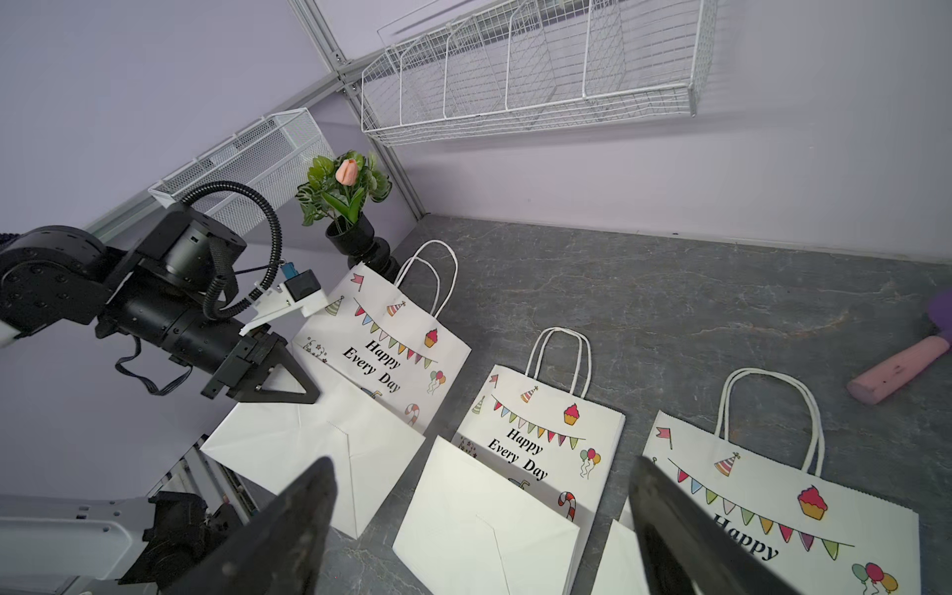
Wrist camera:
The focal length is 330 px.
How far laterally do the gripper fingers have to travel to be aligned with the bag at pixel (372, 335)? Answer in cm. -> Left 13.8 cm
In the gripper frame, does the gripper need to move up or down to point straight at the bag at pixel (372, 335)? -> Down
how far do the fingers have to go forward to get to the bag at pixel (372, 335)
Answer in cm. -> 29.0 cm
